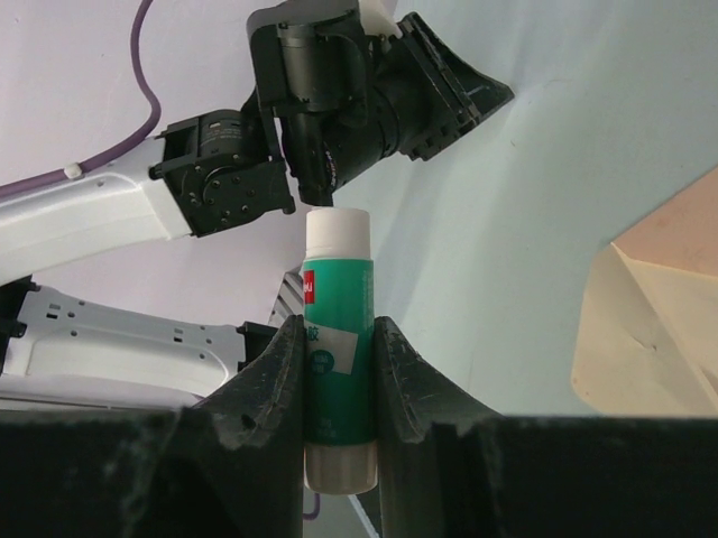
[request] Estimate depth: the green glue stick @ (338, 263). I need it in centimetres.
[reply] 12.3 cm
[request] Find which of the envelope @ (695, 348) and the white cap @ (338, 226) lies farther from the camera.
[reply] The envelope
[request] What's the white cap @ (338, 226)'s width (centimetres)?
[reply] 1.7 cm
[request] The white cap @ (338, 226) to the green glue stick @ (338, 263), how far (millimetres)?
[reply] 10 mm
